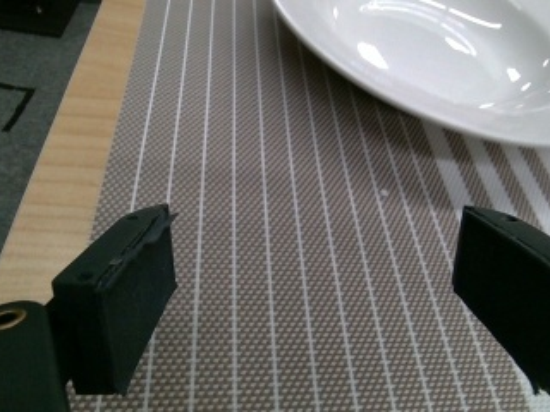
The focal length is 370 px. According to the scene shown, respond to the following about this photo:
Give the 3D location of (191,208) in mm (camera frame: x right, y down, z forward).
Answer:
(-32, 1, 145)

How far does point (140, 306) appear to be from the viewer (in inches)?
2.93

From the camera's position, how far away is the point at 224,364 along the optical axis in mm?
116

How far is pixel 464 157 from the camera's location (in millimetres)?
191

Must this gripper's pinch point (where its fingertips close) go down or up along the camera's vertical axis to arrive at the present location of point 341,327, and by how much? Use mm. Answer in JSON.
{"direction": "down", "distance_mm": 35}

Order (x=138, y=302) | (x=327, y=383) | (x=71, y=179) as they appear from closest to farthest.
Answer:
(x=138, y=302), (x=327, y=383), (x=71, y=179)

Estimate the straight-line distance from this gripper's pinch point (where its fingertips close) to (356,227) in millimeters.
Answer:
46

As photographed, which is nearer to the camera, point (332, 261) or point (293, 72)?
point (332, 261)

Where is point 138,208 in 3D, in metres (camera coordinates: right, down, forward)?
(-0.051, 0.001, 0.141)

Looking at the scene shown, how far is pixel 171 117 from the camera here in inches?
6.63

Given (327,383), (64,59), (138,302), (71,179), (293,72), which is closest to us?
(138,302)

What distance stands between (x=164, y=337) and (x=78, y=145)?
8.7 centimetres

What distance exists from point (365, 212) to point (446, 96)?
0.350ft

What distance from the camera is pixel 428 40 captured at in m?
0.25

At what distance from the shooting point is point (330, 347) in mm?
125

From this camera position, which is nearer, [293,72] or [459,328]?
[459,328]

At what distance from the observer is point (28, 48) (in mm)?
1076

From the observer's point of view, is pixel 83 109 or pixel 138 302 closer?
pixel 138 302

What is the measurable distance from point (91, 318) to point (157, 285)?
0.02m

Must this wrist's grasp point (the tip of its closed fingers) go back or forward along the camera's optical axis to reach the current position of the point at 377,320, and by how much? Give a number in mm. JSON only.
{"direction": "forward", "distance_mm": 20}

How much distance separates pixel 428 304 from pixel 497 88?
16.2 cm

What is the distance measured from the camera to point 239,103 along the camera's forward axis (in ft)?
0.59

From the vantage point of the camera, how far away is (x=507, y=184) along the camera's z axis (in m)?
0.19

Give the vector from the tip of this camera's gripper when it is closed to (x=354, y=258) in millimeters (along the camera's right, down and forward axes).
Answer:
(20, 13, 33)

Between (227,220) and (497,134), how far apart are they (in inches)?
4.43

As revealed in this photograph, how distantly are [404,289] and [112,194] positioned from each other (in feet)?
0.38

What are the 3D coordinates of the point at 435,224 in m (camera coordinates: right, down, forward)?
(0.071, 0.008, 0.163)
